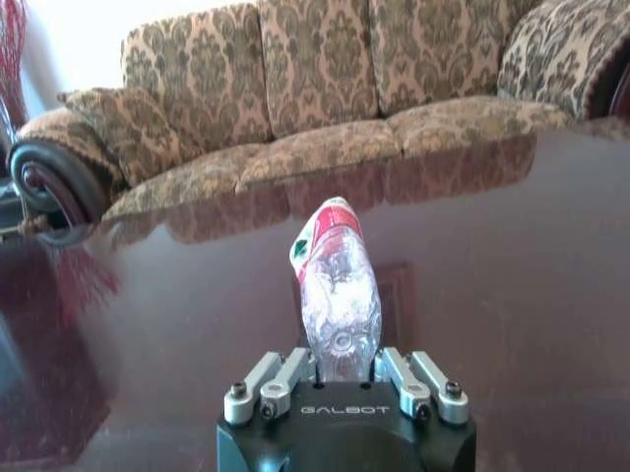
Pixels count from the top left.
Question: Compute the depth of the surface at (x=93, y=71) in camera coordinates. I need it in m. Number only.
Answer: 1.90

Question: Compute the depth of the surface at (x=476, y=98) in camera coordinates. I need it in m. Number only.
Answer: 1.28

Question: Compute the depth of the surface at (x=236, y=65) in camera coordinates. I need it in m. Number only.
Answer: 1.52

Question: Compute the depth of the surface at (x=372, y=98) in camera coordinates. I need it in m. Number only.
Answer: 1.46

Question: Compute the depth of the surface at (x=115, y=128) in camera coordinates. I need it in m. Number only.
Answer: 1.24

